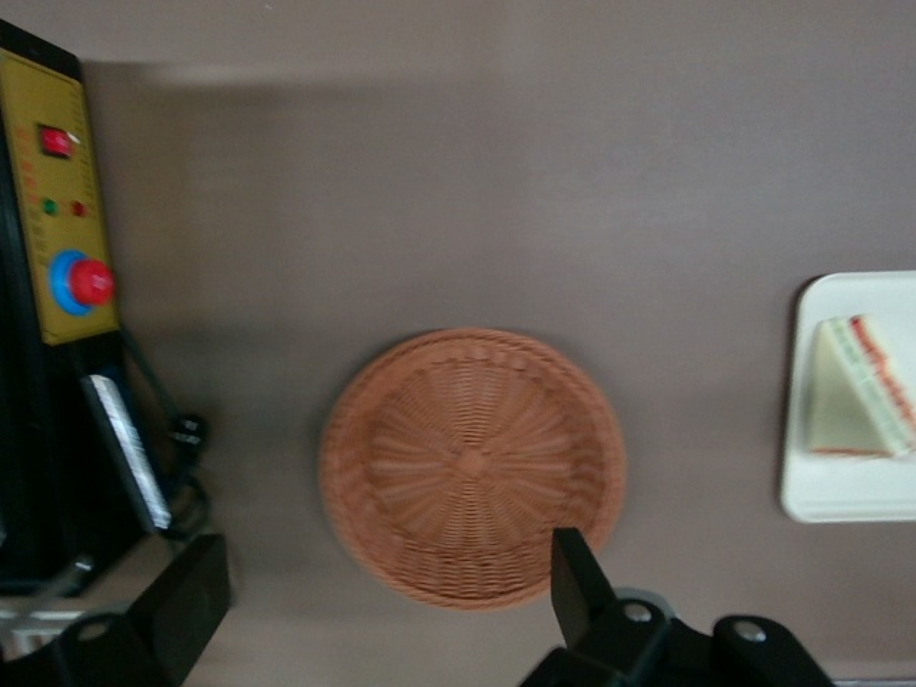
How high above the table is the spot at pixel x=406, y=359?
Roughly 4.9 cm.

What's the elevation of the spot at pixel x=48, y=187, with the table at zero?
Roughly 9.3 cm.

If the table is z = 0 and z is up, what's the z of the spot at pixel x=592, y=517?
Roughly 4.3 cm.

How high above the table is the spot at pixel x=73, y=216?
Roughly 6.7 cm.

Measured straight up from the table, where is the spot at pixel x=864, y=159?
Roughly 0.0 cm.

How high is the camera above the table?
Roughly 56.0 cm.

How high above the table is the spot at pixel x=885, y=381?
Roughly 2.4 cm.

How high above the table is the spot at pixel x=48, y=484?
Roughly 13.8 cm.

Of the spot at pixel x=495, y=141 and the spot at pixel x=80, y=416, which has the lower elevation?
The spot at pixel x=495, y=141.

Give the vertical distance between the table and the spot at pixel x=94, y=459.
Roughly 9.3 cm.

